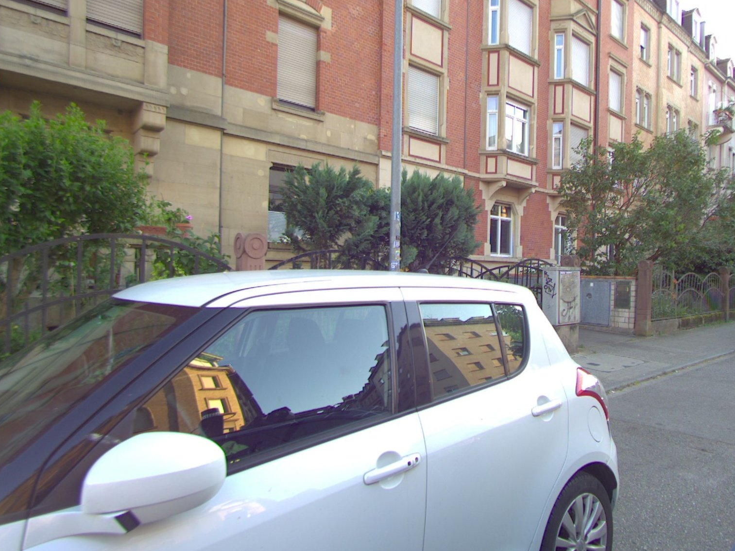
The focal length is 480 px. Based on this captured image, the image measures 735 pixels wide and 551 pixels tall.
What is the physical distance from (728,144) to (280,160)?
35255 mm

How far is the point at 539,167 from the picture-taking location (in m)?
18.7

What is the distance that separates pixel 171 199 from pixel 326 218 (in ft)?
18.2

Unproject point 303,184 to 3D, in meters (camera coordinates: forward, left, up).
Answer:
(6.00, 0.79, 1.09)

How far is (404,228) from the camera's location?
6468 mm

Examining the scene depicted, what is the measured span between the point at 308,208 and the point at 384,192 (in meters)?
1.12

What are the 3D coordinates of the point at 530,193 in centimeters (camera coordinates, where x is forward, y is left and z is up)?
(1830, -633, 307)

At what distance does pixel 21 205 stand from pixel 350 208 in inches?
127

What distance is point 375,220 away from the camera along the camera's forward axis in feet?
19.9

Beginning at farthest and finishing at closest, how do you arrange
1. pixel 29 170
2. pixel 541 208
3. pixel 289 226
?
pixel 541 208 > pixel 289 226 > pixel 29 170

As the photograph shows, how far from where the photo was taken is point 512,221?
18.0 meters

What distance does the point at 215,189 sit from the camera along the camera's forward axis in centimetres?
1059

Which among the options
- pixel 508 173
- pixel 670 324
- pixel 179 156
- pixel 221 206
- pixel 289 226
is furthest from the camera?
pixel 508 173

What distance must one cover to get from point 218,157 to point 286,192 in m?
5.23

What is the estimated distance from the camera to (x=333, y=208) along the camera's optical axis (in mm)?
5918

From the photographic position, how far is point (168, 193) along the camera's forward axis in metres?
9.92

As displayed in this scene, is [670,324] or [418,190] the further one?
[670,324]

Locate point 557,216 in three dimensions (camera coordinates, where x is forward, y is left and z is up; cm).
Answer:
(1949, -786, 235)

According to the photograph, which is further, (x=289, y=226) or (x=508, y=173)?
(x=508, y=173)

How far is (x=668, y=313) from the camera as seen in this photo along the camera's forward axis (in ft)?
40.1

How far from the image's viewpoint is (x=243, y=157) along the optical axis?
11.3m

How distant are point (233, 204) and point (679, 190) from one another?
1085 cm

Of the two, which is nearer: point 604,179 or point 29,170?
point 29,170
